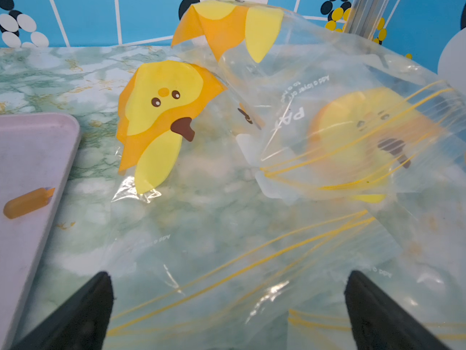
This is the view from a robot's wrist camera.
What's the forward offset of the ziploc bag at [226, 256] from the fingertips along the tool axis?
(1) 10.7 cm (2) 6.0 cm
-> (2)
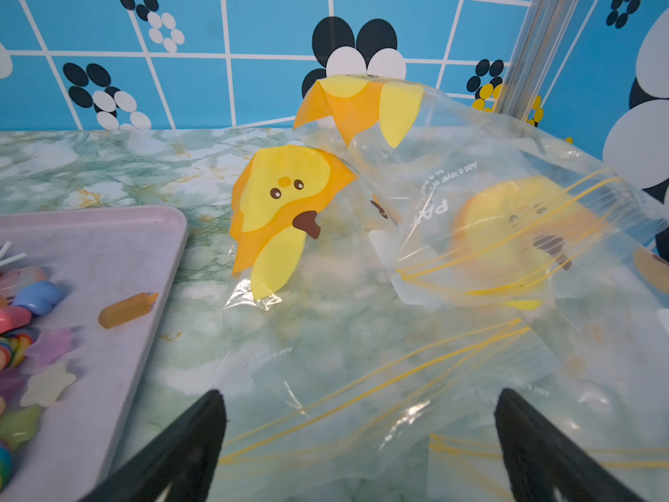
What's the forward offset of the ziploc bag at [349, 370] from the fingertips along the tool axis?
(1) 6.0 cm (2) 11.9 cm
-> (1)
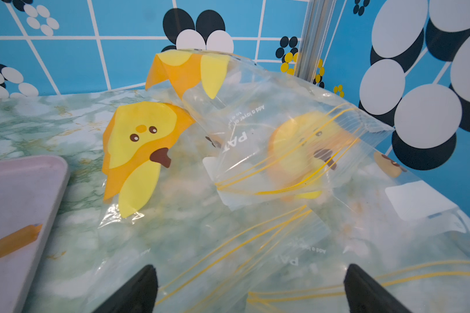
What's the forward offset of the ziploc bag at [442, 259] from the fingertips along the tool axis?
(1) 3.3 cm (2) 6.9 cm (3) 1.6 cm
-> (2)
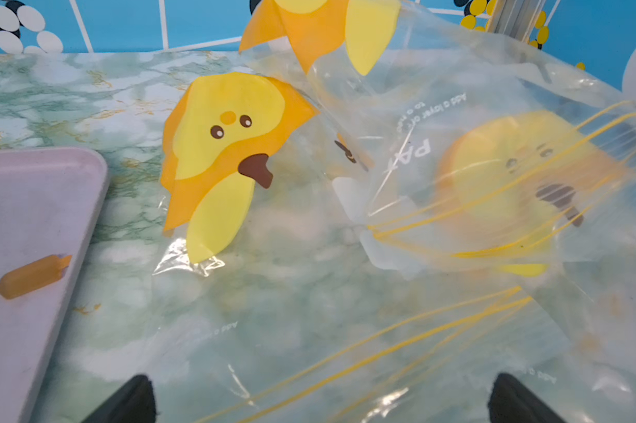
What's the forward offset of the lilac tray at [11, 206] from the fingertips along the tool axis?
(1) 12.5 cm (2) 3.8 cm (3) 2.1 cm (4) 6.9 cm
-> (1)
